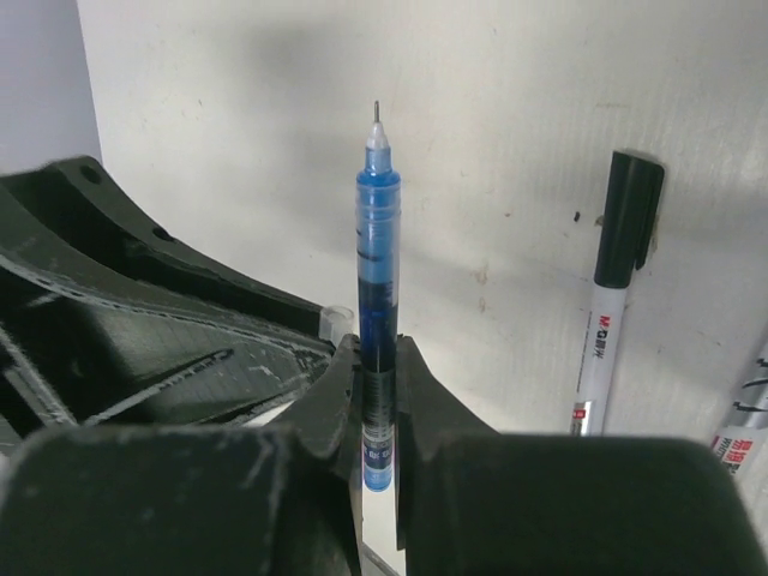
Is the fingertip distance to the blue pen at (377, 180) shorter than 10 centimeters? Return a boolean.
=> True
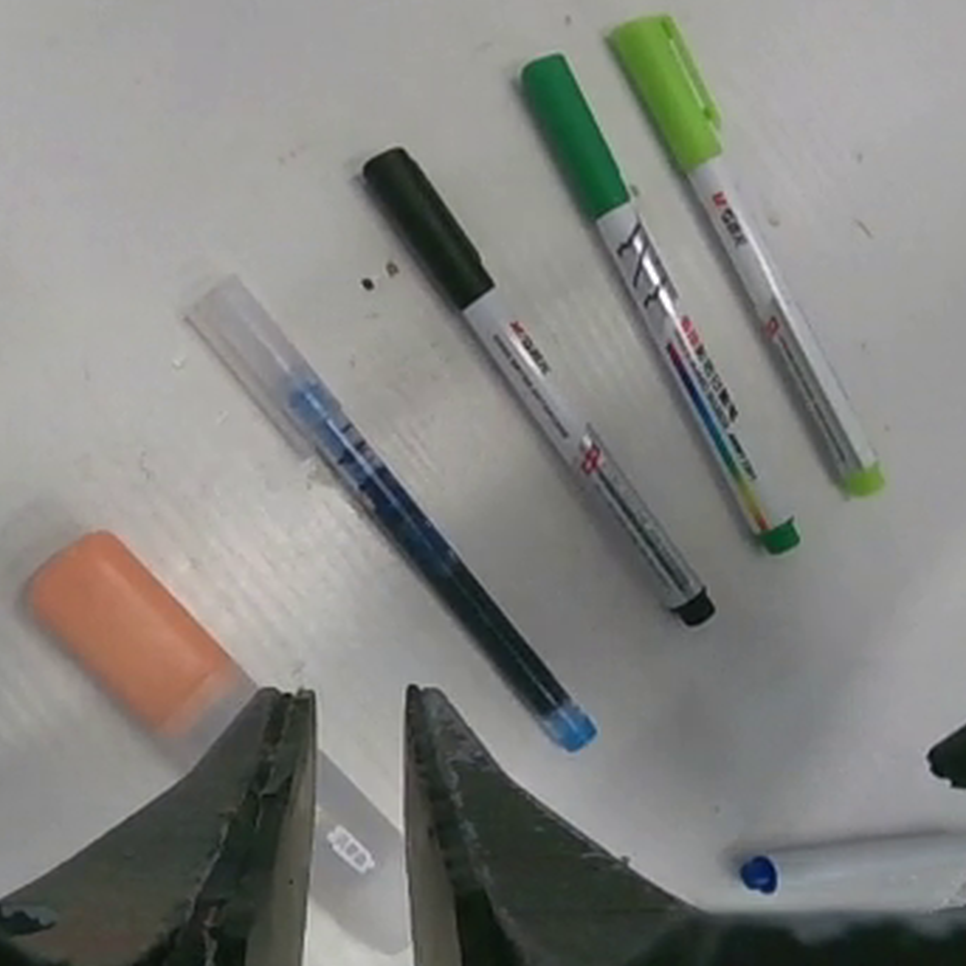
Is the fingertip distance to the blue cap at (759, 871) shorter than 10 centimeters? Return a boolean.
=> False
